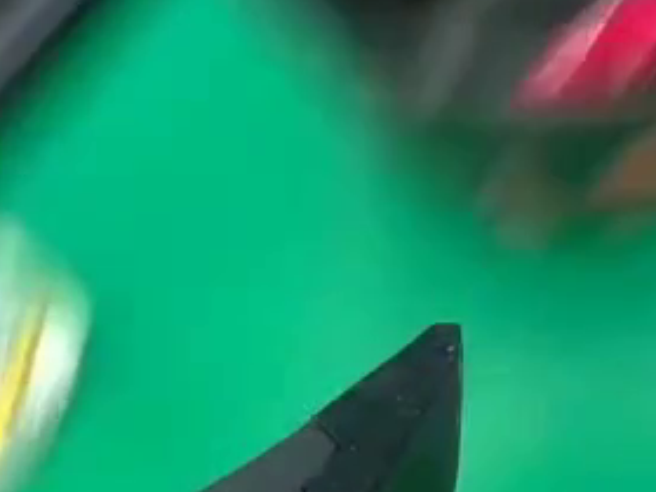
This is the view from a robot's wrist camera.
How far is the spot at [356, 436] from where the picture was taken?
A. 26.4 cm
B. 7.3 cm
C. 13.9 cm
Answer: B.
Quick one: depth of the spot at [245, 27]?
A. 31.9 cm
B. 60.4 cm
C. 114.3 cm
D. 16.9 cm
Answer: A.
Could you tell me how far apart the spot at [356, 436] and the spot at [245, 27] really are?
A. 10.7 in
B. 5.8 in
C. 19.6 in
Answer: A.
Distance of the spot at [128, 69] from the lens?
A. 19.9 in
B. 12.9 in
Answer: B.
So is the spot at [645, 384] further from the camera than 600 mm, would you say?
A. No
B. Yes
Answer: A.
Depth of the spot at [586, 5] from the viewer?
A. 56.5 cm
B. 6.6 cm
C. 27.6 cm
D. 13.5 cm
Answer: C.
